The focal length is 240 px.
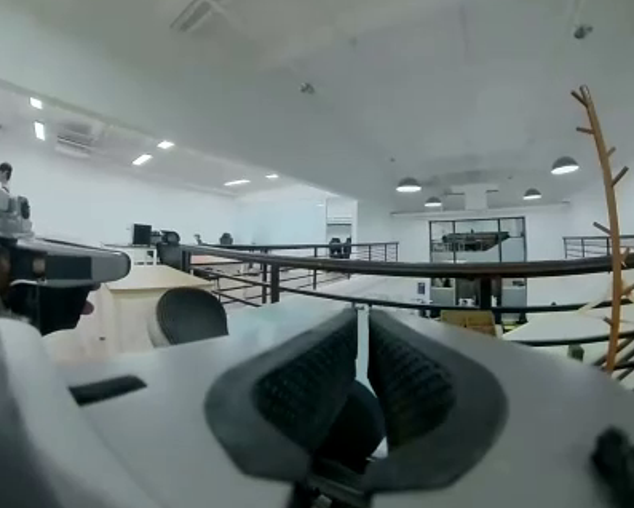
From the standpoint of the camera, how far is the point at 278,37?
239.3 centimetres

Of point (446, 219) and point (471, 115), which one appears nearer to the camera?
point (471, 115)

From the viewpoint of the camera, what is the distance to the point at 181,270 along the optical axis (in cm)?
294.3

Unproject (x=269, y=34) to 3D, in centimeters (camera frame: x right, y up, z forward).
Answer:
(-76.2, 276.4, 233.5)

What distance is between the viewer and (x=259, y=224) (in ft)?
26.577

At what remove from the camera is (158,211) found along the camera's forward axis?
7302 millimetres

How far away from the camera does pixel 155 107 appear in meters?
2.244

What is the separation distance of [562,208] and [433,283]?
6.041 metres

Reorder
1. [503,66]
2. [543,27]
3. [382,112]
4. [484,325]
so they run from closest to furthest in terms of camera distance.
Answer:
1. [484,325]
2. [543,27]
3. [503,66]
4. [382,112]

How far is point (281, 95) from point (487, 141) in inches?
184.74

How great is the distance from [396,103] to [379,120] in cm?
69.1

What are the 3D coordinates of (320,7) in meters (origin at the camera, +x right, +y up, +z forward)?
(-0.094, 2.747, 1.857)

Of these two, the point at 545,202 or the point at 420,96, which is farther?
the point at 545,202

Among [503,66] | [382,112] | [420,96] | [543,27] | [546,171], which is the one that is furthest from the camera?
[546,171]

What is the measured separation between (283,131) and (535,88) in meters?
4.531

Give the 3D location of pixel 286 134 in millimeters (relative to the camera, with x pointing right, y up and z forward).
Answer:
(-577, 1999, 3818)

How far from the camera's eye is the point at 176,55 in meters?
2.145

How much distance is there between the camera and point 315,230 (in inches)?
284.46

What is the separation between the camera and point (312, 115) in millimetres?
4103

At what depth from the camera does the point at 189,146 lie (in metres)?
2.715

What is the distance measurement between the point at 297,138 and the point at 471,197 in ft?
18.241

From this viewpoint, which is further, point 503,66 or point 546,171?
point 546,171

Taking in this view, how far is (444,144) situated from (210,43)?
522.2 cm
